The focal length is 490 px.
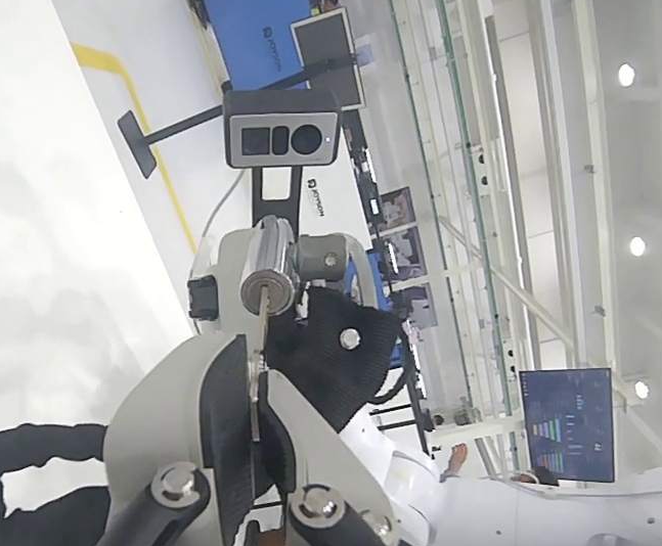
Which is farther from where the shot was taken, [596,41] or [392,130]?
[392,130]

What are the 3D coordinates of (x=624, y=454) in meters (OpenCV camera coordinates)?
(2.785, 1.709, 4.810)

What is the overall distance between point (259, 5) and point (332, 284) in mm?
4437

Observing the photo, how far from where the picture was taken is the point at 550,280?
5.51m

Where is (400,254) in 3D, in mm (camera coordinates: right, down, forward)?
(697, -176, 5308)

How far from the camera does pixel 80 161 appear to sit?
0.51m

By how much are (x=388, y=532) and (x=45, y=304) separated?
0.39 m

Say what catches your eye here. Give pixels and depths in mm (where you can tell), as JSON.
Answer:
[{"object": "small silver key", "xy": [256, 373]}, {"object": "black strap", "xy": [29, 505]}, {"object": "lock", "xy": [265, 282], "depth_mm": 175}]

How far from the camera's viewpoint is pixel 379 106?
506.0cm

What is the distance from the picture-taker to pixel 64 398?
365 millimetres

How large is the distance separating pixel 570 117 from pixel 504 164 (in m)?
0.69

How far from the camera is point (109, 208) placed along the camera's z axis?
54.6 cm

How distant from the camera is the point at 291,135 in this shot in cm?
30.6

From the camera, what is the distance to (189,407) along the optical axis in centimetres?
9.8

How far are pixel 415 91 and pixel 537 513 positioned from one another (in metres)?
5.00

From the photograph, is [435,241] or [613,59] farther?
[435,241]

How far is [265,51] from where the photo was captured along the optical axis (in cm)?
416.5

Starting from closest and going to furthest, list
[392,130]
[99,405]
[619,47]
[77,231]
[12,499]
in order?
[12,499], [99,405], [77,231], [619,47], [392,130]
